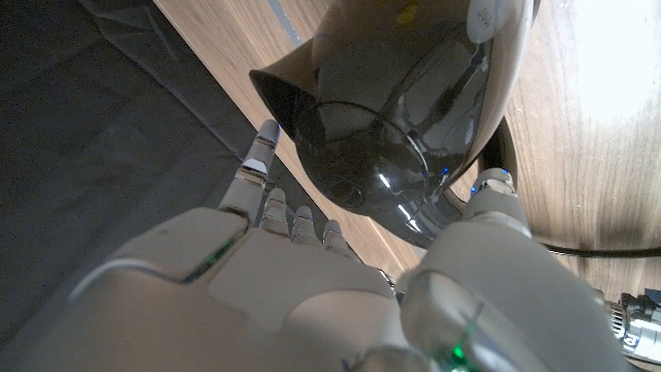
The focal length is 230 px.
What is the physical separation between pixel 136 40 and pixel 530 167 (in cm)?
66.8

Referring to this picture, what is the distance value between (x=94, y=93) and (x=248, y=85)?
9.51 inches

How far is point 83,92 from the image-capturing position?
368 millimetres

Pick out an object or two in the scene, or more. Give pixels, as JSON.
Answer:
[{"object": "glossy kettle", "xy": [402, 103]}]

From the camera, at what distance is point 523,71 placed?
0.784 feet

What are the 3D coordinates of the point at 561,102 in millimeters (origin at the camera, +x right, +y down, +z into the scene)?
(239, -89, 241)

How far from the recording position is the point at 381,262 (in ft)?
2.50

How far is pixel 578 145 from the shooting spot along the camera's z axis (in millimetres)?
260

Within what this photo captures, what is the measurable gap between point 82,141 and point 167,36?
234 mm

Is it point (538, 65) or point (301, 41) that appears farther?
point (301, 41)

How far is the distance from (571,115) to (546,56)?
7.0 cm

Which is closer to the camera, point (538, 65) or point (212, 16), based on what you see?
point (538, 65)

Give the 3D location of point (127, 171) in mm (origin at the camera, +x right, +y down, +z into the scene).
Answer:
(-362, -37, 401)

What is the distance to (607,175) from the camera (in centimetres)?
26.7

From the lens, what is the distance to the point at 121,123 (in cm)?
39.8

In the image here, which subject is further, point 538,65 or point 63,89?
point 63,89

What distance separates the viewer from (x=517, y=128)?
279 mm

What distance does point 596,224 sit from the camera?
1.038 feet
